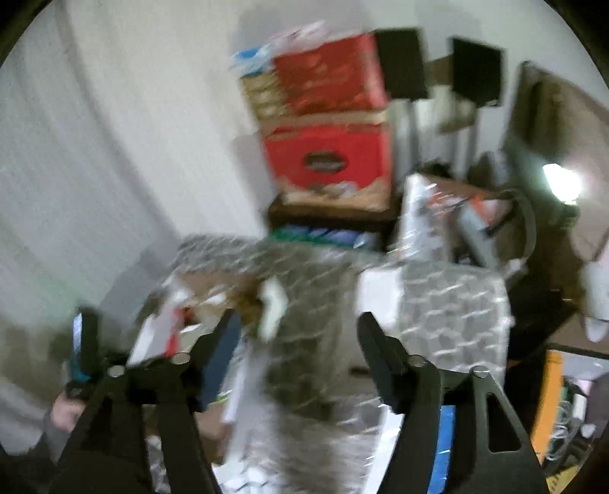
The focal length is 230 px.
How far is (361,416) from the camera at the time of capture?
0.653 ft

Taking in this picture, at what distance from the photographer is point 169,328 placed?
1.001ft

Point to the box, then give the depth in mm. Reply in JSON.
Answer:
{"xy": [213, 296], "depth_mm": 307}

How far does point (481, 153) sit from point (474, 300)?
0.851 meters

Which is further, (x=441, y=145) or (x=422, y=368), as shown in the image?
(x=441, y=145)

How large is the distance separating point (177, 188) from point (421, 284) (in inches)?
20.06

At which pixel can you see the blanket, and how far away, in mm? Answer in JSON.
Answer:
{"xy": [305, 304], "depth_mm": 309}

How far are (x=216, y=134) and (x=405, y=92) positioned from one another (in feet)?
1.720

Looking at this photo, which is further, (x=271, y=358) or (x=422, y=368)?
(x=271, y=358)

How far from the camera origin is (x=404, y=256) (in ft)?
1.554

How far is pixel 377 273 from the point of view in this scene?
12.26 inches

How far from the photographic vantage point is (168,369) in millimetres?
67

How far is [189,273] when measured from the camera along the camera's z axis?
0.330 meters

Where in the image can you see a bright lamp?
[563, 182]

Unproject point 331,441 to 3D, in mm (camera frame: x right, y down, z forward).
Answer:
(34, 202, 187)

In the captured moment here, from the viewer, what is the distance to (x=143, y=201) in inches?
17.42

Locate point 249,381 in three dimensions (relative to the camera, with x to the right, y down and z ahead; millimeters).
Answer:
(-56, 144, 227)

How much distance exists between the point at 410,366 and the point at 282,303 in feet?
0.854

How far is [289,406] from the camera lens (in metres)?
0.225

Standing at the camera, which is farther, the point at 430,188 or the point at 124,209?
the point at 430,188
